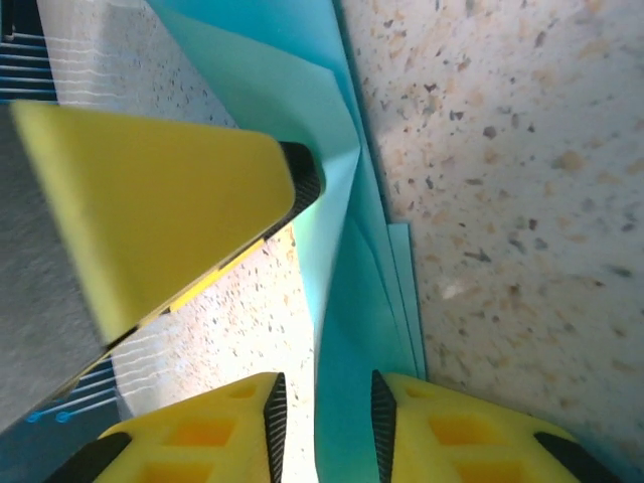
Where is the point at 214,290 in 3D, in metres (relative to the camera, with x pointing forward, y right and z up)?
(0.196, -0.054, -0.022)

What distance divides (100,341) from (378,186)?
0.064 meters

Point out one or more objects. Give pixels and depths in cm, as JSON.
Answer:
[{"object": "creased paper", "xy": [352, 302], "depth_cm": 10.3}]

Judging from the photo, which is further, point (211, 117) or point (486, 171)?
point (211, 117)

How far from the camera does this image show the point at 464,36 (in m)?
0.069

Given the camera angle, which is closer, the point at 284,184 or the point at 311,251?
the point at 284,184

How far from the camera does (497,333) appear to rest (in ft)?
0.245

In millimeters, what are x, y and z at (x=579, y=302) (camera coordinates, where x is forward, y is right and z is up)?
(62, 41, -9)

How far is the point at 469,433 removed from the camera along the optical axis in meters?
0.070

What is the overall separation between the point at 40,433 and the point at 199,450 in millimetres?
809

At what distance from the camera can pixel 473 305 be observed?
3.06 inches

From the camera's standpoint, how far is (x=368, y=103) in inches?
3.57

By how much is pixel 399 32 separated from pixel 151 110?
7.58 inches

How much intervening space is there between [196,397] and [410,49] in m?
0.081

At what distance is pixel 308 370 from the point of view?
5.30 inches

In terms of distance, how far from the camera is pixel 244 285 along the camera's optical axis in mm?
166

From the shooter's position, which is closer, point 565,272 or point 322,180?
point 565,272

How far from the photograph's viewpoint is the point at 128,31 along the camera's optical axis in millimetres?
241
